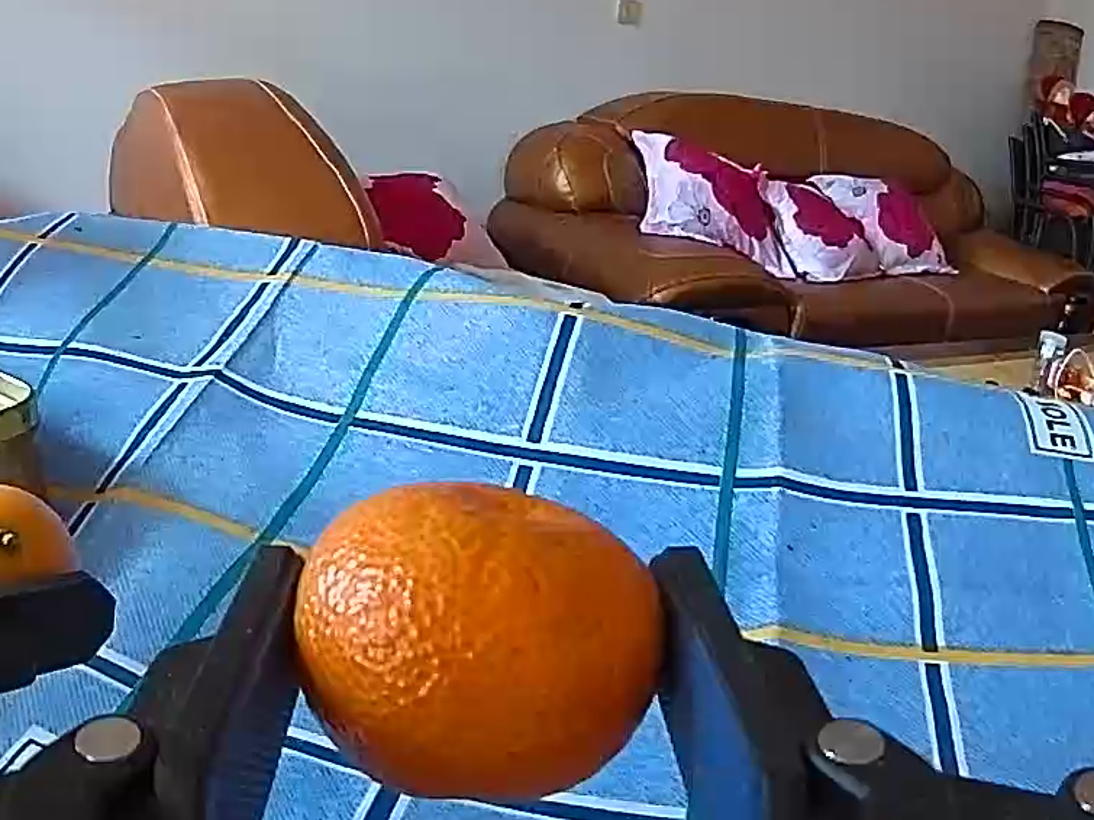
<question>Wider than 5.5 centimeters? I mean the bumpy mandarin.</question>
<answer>nope</answer>
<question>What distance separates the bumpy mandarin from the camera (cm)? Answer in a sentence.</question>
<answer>It's roughly 9.1 centimeters from the lens.</answer>
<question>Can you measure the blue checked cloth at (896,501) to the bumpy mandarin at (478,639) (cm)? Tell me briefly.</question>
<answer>Just about 28.4 centimeters.</answer>
